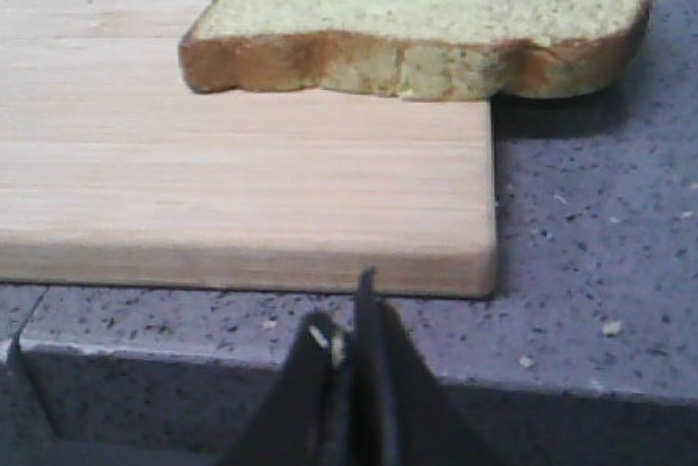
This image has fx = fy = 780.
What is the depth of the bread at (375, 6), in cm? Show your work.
True span ≈ 14.3 cm
Edge pixels: (207, 6), (649, 6)
Span in the image = 649 - 207 = 442 px
Depth = focal length · true span / span in the image = 780 · 14.3 / 442 = 25.2 cm
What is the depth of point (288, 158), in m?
0.218
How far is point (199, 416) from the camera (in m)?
0.189
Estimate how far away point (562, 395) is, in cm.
16.7
